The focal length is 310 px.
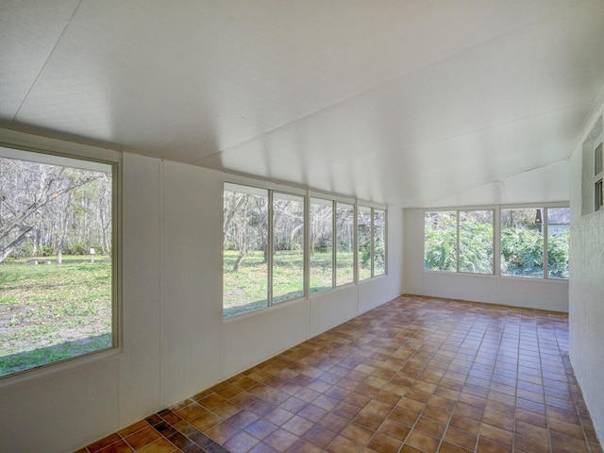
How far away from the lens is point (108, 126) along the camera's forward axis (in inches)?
75.8

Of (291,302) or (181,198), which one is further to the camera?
(291,302)

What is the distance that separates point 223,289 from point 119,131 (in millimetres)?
1843

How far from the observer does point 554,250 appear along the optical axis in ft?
21.1

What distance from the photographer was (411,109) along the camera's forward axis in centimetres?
213

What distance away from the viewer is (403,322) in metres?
5.45

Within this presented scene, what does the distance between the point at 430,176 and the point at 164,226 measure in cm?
360

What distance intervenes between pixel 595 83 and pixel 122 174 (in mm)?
3420

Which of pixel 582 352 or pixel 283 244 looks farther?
pixel 283 244

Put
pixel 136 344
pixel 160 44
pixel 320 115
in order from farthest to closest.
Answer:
pixel 136 344, pixel 320 115, pixel 160 44

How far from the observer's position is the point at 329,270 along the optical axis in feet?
16.9

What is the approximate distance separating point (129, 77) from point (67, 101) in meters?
0.43

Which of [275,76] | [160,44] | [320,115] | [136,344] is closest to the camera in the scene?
[160,44]

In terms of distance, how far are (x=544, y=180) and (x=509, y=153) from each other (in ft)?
8.01

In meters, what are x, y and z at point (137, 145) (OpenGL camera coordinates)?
(-1.23, 0.60, -2.29)

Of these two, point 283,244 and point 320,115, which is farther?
point 283,244

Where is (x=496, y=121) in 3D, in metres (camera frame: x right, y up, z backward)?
(1.60, 0.86, -2.52)

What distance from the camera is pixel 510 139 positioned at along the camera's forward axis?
3043 mm

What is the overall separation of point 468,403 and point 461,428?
46 cm

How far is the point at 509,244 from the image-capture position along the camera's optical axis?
6.83 meters

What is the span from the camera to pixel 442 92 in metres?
1.94

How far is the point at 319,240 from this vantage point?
4.91 metres

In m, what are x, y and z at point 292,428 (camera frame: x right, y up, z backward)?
(-0.08, -1.62, -2.46)
